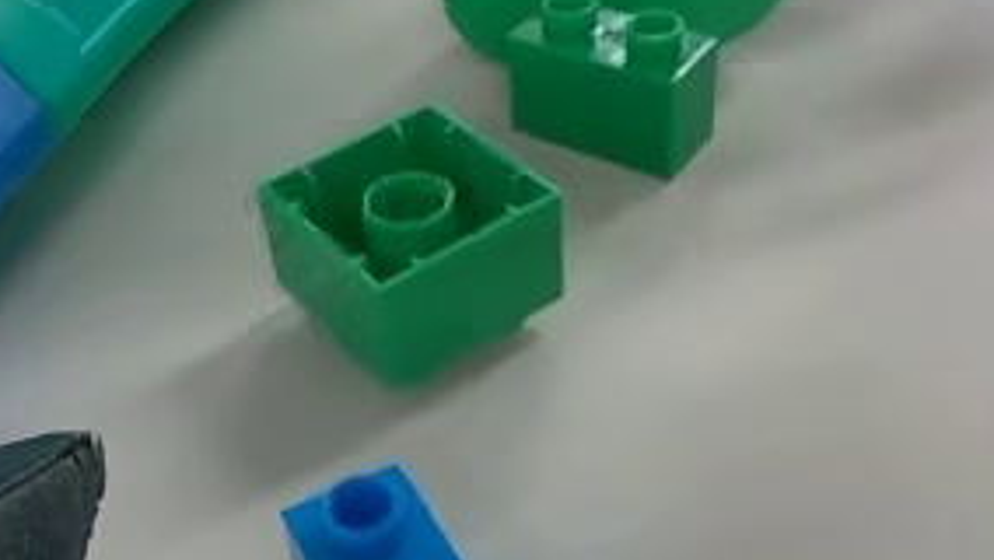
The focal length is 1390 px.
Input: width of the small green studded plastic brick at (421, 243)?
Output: about 4 cm
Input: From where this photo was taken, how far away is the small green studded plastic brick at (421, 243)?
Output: about 19 cm
